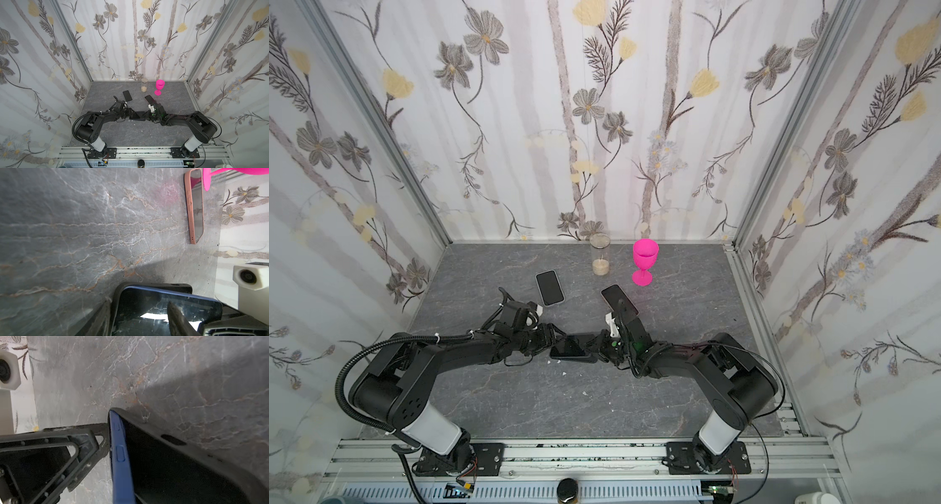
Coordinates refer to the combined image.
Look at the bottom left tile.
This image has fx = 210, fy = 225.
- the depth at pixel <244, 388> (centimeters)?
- 10.1 cm
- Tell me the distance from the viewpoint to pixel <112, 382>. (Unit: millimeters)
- 205 mm
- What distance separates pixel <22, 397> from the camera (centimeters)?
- 60.9 cm
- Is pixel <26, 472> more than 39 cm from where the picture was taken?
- No
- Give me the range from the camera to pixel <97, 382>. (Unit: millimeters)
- 232 mm
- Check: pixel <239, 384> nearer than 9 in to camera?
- Yes
